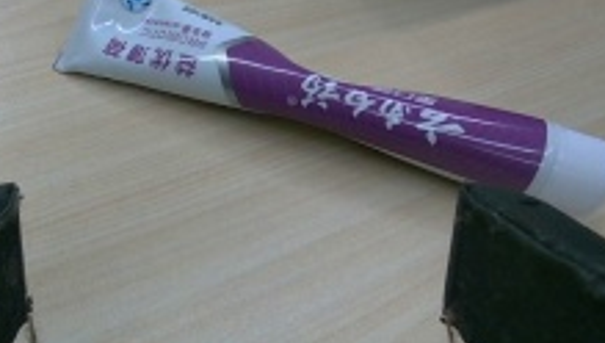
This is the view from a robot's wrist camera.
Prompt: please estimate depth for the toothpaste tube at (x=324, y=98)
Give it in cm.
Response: about 20.7 centimeters

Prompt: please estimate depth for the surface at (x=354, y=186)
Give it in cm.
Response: about 21.5 centimeters

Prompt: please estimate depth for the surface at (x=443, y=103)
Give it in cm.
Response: about 21.3 centimeters

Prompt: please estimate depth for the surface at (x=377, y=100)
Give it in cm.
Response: about 20.9 centimeters

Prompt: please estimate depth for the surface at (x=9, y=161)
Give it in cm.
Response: about 18.6 centimeters

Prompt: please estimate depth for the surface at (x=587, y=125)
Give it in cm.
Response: about 27.1 centimeters

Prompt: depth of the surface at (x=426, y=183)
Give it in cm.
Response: about 22.4 centimeters

